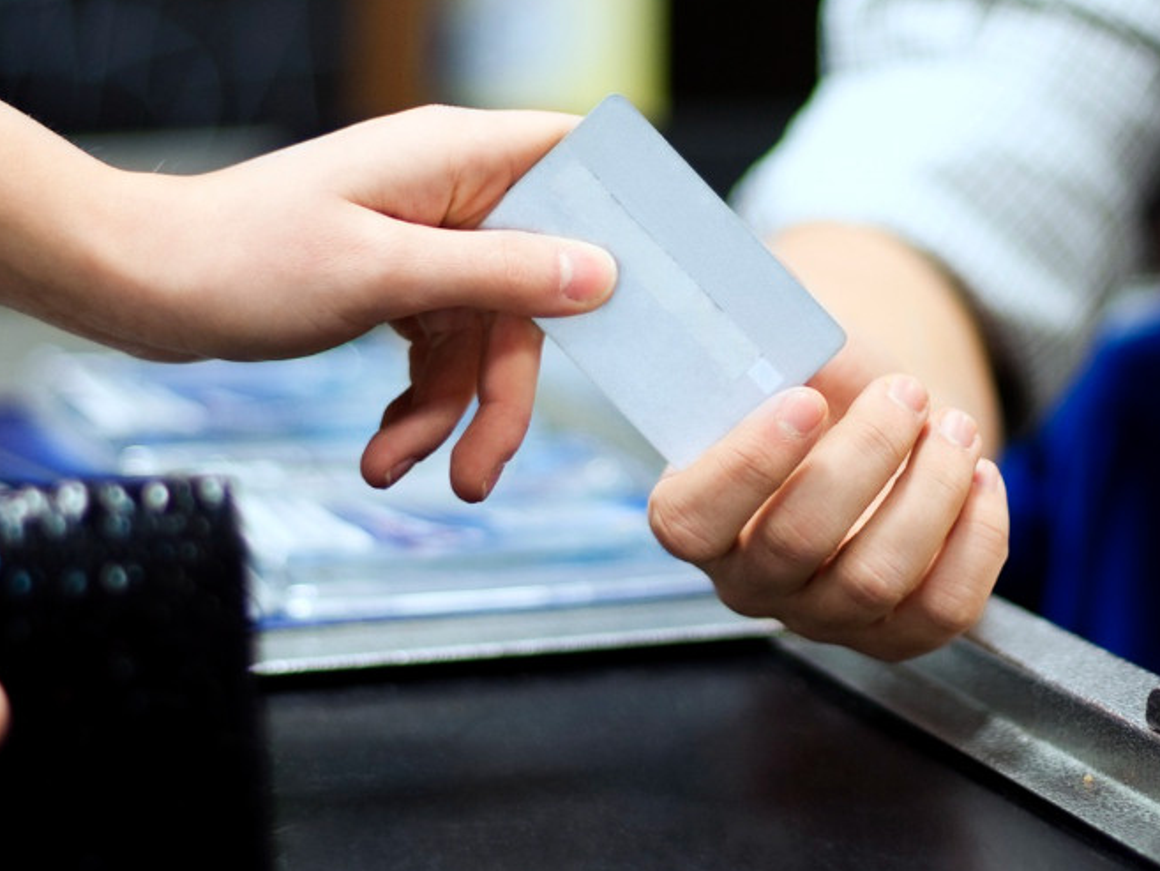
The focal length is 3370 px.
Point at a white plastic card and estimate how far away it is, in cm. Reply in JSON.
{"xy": [670, 285], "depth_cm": 81.8}
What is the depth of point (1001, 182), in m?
1.05
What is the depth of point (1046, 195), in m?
1.05
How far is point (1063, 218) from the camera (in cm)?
106.1
